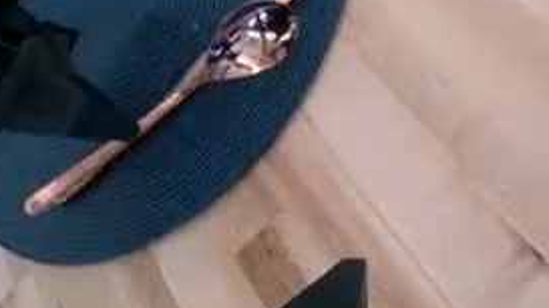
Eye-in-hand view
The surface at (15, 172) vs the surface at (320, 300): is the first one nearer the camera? No.
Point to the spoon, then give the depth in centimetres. (171, 97), 47.0 cm
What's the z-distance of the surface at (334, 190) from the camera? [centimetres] 36.9 cm.
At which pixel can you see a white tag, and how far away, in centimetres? Not in frame.
